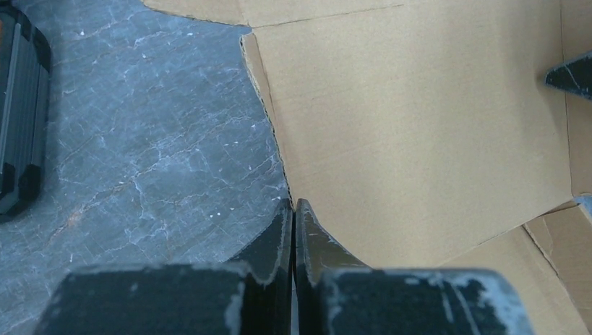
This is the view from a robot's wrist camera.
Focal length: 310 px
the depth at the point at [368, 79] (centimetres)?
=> Approx. 18.8 cm
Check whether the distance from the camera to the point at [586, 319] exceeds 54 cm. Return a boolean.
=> False
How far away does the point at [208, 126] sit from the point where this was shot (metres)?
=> Approx. 0.336 m
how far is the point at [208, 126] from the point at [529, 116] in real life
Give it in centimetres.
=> Approx. 29.6 cm
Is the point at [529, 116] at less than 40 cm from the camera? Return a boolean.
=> True
